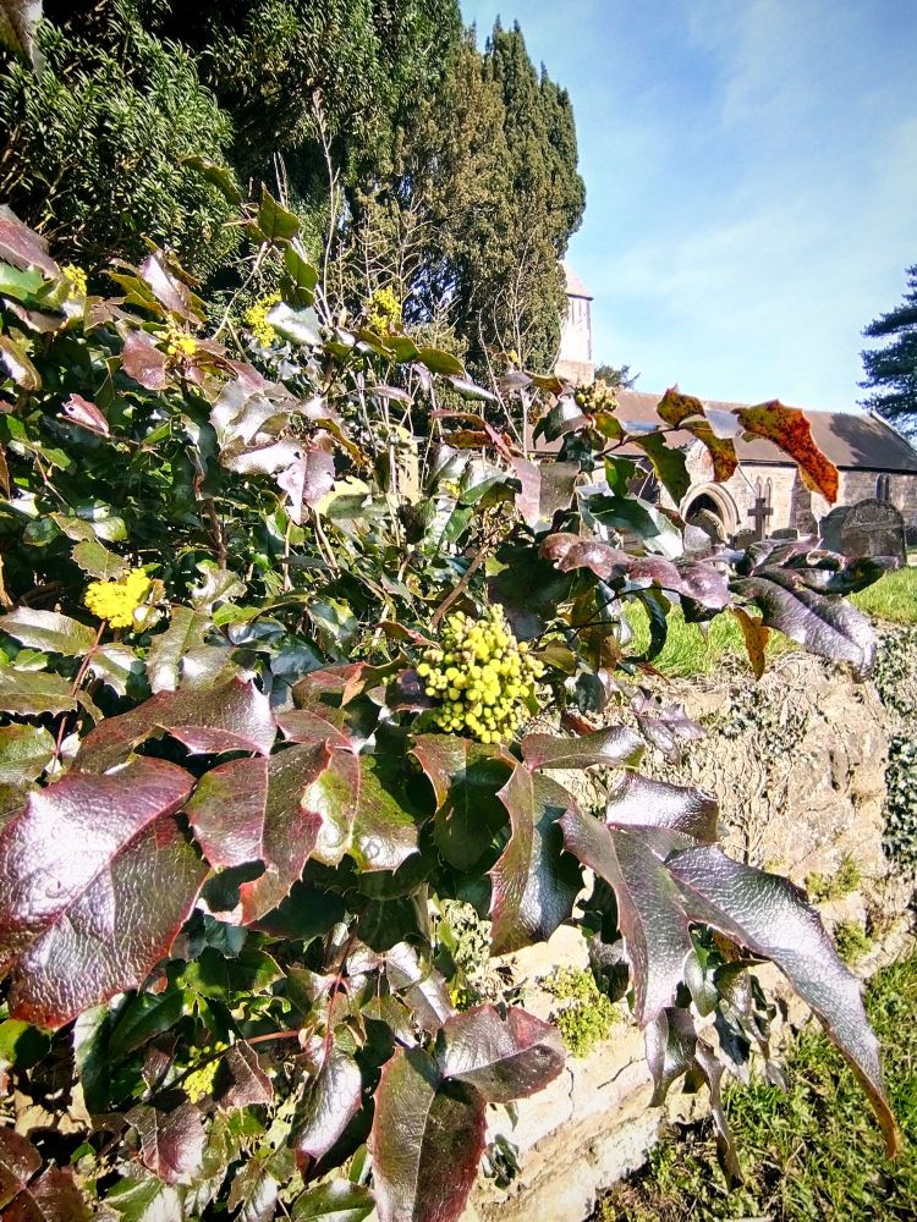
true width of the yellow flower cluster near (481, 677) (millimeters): 44
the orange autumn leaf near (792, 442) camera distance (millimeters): 321
